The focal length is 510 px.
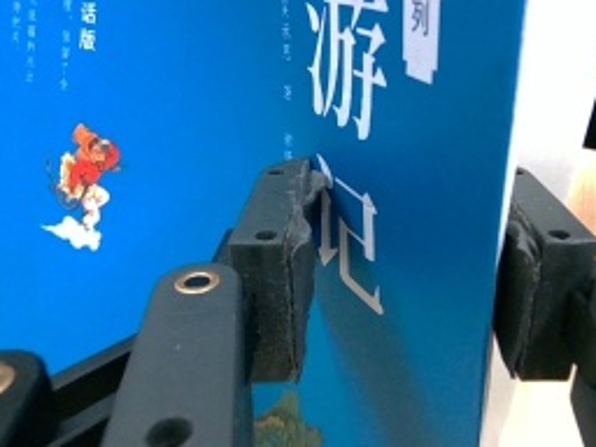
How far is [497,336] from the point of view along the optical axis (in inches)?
3.32

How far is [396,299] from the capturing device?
9.5cm

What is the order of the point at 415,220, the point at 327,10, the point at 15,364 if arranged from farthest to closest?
the point at 327,10 → the point at 415,220 → the point at 15,364

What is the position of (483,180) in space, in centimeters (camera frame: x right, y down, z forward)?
(2.7, -0.6, 7.2)

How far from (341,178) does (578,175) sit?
1.174ft

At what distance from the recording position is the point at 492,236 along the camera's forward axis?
0.074 meters

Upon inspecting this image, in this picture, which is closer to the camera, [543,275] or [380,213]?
[543,275]

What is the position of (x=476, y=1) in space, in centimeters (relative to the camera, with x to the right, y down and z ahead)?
(2.8, -3.5, 7.6)

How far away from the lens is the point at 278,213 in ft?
0.289

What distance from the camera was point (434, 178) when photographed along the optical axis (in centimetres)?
8.0

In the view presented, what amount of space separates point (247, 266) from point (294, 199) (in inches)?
0.74

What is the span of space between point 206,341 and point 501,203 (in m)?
0.045

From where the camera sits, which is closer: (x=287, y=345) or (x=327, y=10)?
(x=287, y=345)

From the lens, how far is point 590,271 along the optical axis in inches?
2.89

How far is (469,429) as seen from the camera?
85mm

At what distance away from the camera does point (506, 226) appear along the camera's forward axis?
80 millimetres
